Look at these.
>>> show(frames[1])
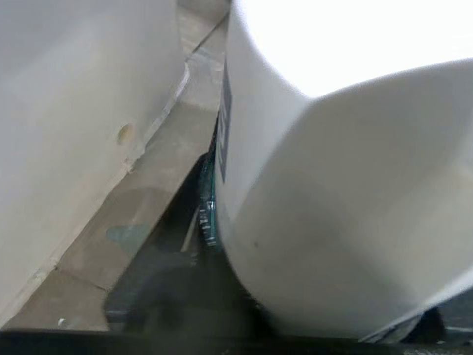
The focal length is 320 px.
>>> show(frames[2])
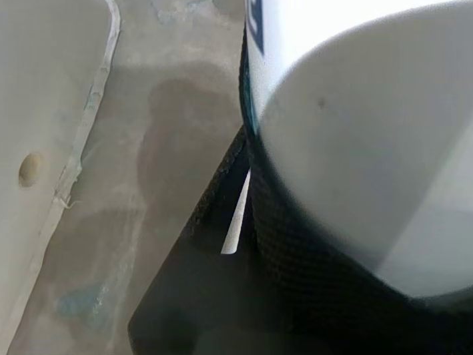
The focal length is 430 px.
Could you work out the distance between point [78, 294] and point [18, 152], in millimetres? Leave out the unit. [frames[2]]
79

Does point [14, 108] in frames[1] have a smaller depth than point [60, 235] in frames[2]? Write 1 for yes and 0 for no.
1

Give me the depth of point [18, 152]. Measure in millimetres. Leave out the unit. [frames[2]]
216

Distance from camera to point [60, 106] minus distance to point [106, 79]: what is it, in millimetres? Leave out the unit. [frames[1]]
-26

